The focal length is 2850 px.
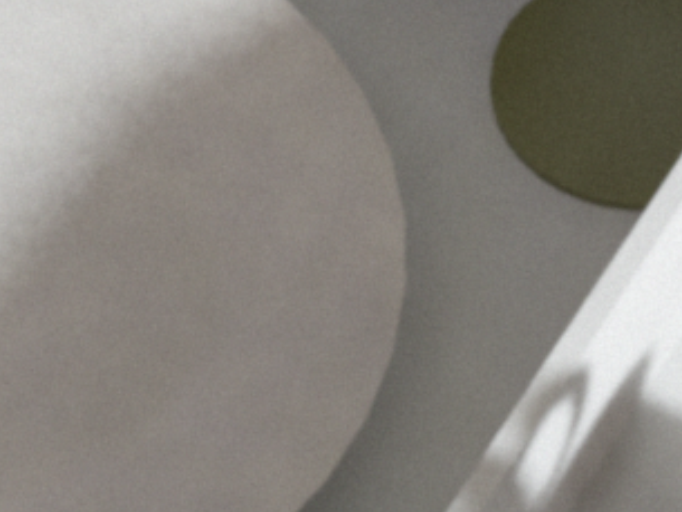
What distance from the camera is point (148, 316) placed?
32.73 inches

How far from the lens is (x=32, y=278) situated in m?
0.837

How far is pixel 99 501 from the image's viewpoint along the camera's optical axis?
2.614ft

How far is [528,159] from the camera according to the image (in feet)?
2.828

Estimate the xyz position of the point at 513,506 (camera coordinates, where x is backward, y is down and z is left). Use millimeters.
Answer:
(-714, 62, -42)

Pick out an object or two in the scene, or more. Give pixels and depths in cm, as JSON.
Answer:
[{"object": "coaster", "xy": [613, 81], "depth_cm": 87.7}]

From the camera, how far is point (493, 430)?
820mm

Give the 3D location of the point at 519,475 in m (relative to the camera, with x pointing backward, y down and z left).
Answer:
(-0.700, 0.053, -0.043)

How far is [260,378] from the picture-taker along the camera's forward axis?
0.815 meters

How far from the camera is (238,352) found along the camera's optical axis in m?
0.822

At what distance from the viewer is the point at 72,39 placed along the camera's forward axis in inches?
34.45
